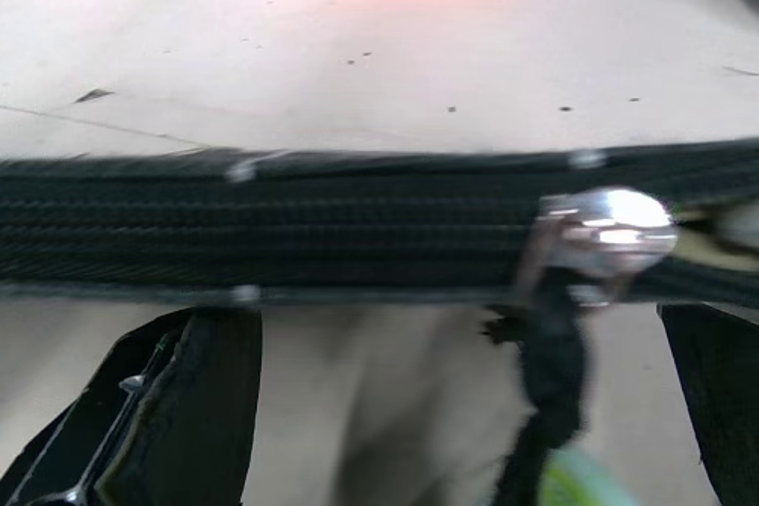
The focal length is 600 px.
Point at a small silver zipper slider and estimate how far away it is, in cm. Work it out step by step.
Location: (610, 233)
Opposite edges: (526, 246), (673, 246)
Size in the image = 673 − 526 = 147 px
True size ≈ 1.7 cm
Depth = focal length × true size ÷ size in the image = 600 × 1.7 ÷ 147 = 6.9 cm
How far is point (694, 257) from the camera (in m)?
0.07
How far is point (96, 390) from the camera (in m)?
0.07
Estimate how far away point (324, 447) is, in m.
0.13
